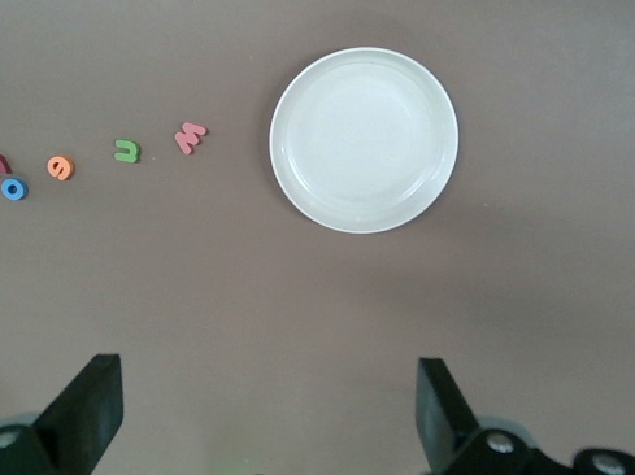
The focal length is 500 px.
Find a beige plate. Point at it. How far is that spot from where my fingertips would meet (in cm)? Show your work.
Where the fingertips would meet: at (274, 369), depth ≈ 16.4 cm
Beige plate: at (365, 142), depth ≈ 54.8 cm
Ahead = object depth - fingertip depth = 54.8 - 16.4 = 38.4 cm
Right of the fingertips ≈ 7.4 cm
Down from the fingertips ≈ -10.8 cm
Total distance = √(ahead² + right² + down²) = √(38.4² + 7.4² + (-10.8)²) = 40.6 cm
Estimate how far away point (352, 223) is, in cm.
56.0
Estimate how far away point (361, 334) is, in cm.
60.9
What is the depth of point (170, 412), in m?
0.643
